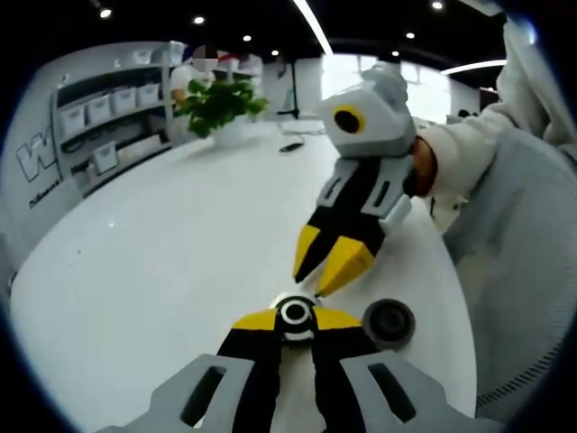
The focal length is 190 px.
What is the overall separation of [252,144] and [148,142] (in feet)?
6.697

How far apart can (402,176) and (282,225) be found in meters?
0.155

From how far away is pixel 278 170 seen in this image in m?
0.419

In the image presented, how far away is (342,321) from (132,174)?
92.9 centimetres

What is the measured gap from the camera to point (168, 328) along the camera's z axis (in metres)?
0.120

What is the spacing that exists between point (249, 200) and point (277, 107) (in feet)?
16.797

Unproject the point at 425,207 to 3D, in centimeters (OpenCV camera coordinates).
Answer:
(22.4, -2.3, 26.4)

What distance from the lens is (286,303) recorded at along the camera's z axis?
119 millimetres

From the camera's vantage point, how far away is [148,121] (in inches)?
72.40

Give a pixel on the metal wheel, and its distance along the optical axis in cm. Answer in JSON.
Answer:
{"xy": [295, 312], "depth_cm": 11.7}

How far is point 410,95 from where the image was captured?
344.4cm

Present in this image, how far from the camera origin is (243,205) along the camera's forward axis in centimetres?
29.1

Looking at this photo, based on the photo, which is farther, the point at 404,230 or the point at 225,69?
the point at 225,69

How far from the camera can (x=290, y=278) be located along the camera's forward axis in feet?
0.560

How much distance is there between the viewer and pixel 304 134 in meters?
0.853

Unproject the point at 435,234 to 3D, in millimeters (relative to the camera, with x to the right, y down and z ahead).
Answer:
(193, 18, 206)

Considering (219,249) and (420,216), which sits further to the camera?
(420,216)
